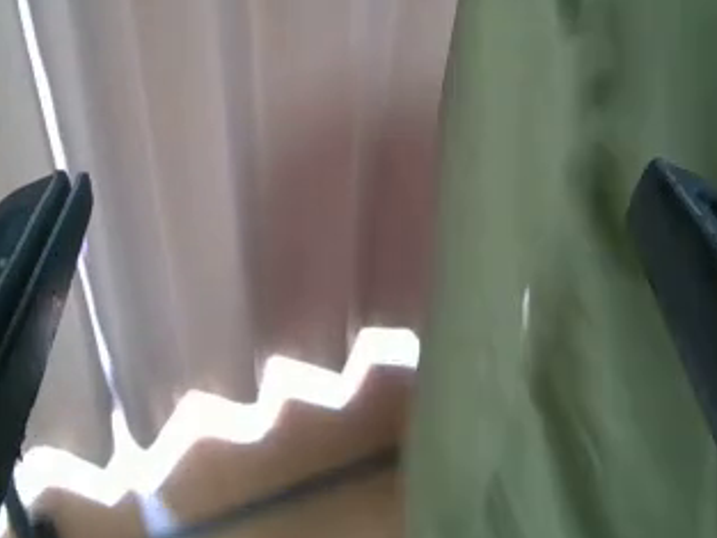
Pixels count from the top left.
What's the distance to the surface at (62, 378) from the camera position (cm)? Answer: The depth is 105.2 cm.
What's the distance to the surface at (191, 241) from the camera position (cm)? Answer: The depth is 102.6 cm.
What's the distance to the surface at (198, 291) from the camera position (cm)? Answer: The depth is 109.6 cm.
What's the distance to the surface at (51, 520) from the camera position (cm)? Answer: The depth is 115.4 cm.
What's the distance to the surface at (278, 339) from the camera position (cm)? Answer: The depth is 126.2 cm.
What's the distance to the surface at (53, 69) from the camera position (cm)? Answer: The depth is 73.7 cm.
